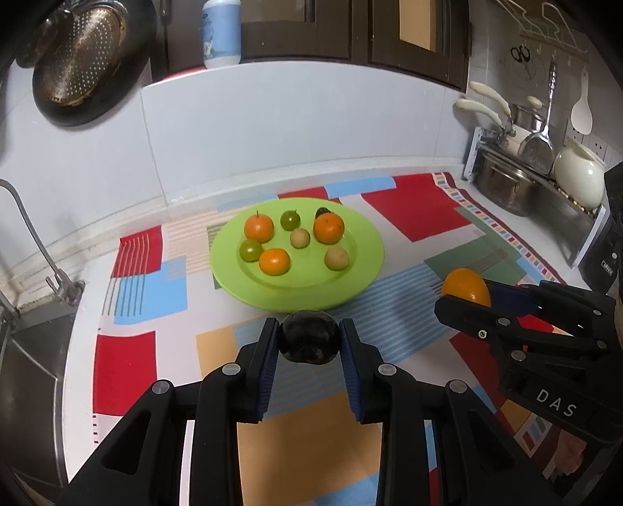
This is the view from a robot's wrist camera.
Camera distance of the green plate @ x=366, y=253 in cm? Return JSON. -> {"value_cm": 28.6}
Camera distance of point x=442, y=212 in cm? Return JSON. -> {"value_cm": 39.5}
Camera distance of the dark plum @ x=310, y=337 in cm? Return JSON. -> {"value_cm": 10.5}
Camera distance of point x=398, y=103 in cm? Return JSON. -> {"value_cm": 36.4}
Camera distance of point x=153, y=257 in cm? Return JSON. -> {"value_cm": 30.1}
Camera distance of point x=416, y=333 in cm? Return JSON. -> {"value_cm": 21.9}
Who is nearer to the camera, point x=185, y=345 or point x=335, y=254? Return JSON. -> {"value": "point x=185, y=345"}
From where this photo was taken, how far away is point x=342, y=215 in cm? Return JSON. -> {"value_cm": 34.5}
